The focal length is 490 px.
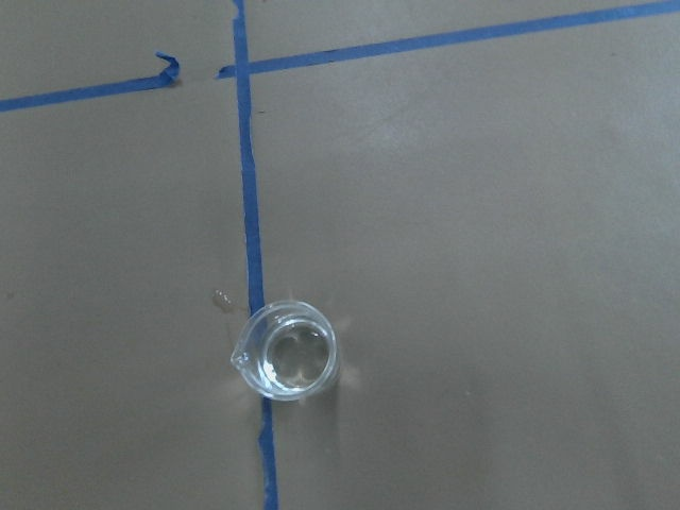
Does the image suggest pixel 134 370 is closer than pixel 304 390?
No

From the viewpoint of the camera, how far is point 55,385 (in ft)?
1.026

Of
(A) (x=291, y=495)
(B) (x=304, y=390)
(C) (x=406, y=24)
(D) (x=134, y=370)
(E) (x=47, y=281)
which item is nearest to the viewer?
(B) (x=304, y=390)

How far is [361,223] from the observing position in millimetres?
326

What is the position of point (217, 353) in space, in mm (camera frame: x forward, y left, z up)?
(311, 78, -63)

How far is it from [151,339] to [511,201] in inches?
9.87

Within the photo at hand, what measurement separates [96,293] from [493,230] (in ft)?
0.870

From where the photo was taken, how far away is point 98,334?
320 millimetres

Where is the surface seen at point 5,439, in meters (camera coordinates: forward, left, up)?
(0.306, 0.210, -0.117)

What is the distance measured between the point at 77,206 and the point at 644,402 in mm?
386

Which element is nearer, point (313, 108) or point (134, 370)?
point (134, 370)

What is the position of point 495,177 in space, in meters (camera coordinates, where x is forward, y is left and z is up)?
(0.328, -0.103, 0.050)

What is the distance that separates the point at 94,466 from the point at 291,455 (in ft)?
0.398

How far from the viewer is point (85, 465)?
0.298 m

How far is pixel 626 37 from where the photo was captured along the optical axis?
34.7 centimetres

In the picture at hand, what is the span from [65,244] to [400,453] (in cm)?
26.1

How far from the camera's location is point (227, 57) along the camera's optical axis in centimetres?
36.7

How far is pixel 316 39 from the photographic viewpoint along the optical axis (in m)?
0.366

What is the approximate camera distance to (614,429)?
0.928 feet

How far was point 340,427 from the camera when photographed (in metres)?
0.294

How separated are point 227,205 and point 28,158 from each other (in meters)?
0.157

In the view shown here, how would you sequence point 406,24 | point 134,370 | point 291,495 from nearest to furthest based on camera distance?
point 291,495
point 134,370
point 406,24

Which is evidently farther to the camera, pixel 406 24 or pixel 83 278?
pixel 406 24
